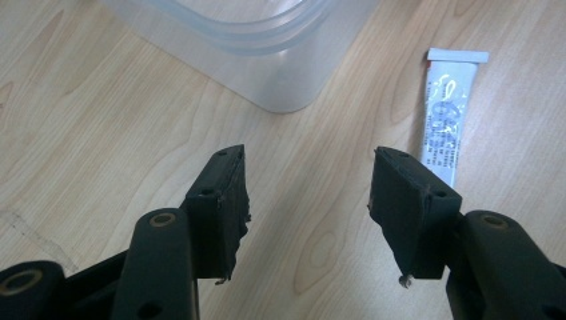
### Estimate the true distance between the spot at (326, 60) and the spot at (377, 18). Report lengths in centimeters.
4.8 cm

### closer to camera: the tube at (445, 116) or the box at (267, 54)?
The tube

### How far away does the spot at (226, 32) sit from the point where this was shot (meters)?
0.221 m

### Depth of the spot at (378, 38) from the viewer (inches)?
8.1 in

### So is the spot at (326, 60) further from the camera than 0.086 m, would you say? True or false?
True

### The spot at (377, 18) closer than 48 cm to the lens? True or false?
True

